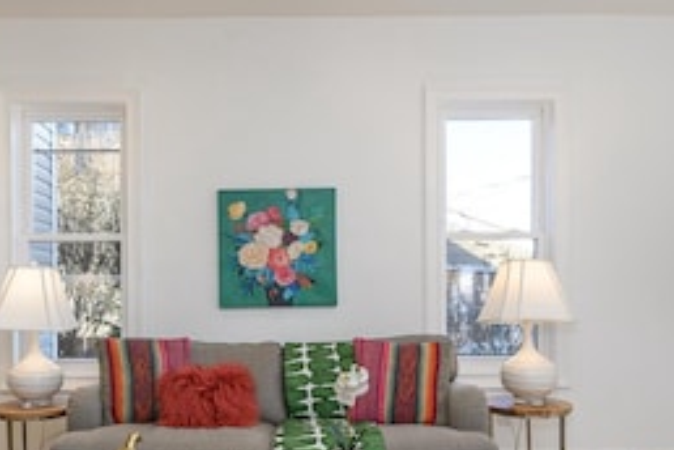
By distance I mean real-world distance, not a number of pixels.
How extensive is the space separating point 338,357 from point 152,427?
102cm

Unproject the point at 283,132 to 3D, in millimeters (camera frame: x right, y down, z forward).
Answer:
(-330, -517, 4444)

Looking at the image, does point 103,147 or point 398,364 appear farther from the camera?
point 103,147

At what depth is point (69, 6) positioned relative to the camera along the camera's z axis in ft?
13.7

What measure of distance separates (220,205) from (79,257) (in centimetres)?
96

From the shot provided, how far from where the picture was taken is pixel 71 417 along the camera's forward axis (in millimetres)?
3446

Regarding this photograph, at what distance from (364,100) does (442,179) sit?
65cm

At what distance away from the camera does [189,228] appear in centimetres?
433

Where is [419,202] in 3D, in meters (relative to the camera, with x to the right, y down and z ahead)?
(0.46, -0.10, 4.49)

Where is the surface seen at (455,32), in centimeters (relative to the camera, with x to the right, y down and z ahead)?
(67, -109, 462)

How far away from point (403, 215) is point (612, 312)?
1356 millimetres

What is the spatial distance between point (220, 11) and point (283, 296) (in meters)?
1.65

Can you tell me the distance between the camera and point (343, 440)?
2627mm

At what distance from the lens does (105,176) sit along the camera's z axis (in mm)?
4517

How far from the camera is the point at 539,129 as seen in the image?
4.76 m

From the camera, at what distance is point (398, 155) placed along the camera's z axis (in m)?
4.51

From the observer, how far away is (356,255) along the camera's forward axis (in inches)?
174

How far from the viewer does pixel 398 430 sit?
343 cm

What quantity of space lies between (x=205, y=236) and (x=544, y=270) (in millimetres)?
1876

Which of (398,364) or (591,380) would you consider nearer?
(398,364)
